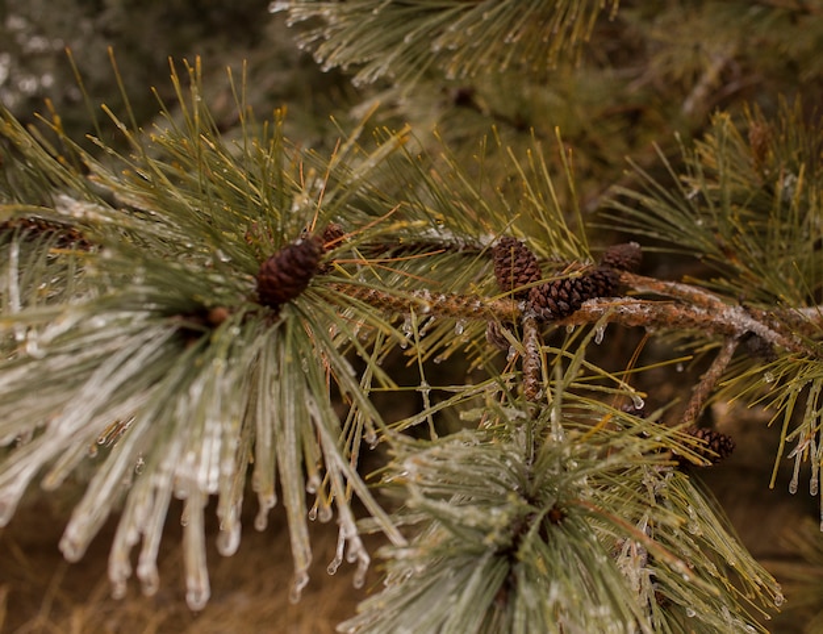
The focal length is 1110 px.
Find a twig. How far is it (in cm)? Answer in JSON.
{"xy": [709, 380], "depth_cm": 65.4}
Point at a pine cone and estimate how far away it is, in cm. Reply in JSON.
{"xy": [571, 292], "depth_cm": 61.8}
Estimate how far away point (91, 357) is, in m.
0.450
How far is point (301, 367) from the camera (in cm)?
50.0
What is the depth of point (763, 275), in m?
0.768
